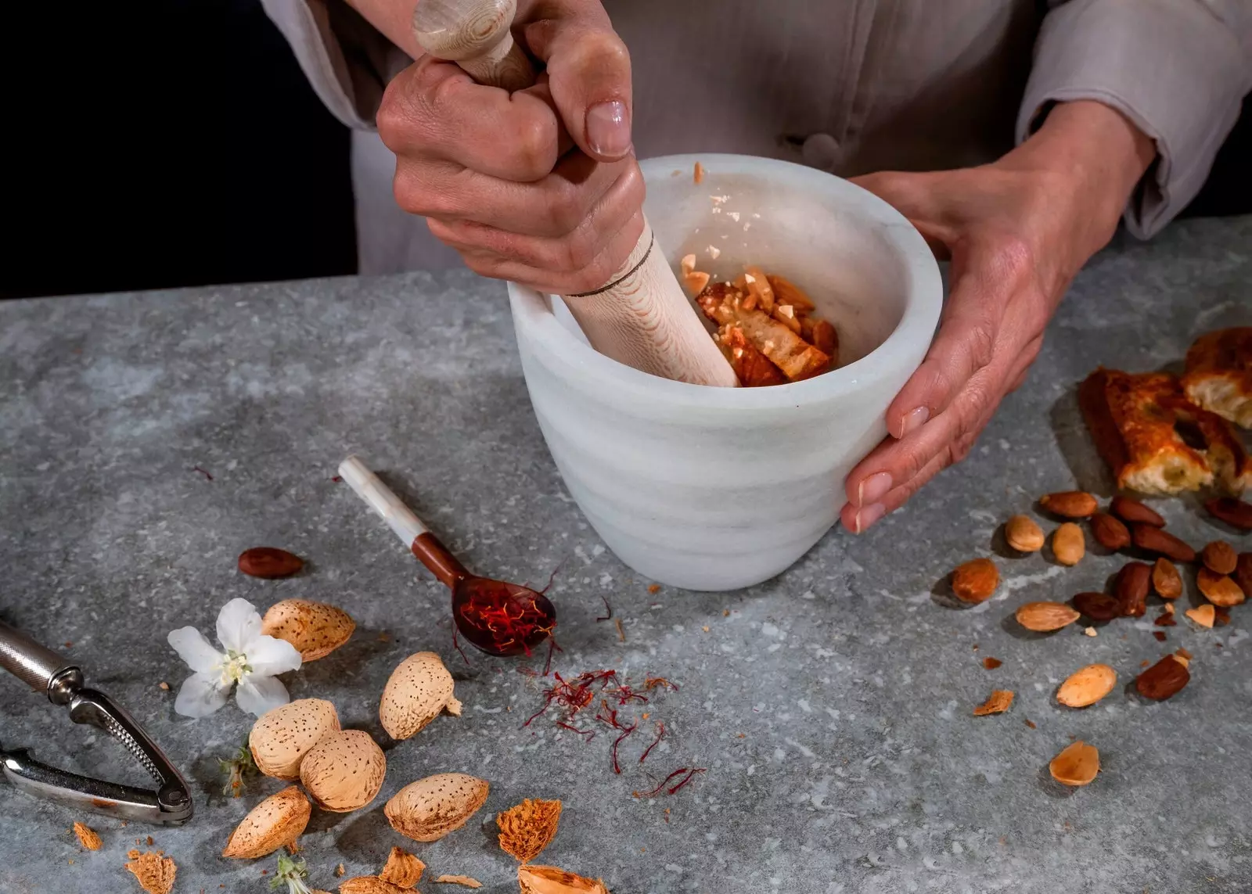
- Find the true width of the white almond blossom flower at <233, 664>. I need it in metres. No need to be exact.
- 0.04m
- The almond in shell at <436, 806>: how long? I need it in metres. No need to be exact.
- 0.03m
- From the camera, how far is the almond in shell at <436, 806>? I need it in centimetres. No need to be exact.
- 51cm
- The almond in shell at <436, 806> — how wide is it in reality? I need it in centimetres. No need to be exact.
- 2cm
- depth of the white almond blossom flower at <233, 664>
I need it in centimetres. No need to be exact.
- 54cm
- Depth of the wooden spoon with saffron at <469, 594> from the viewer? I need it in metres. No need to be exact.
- 0.56m
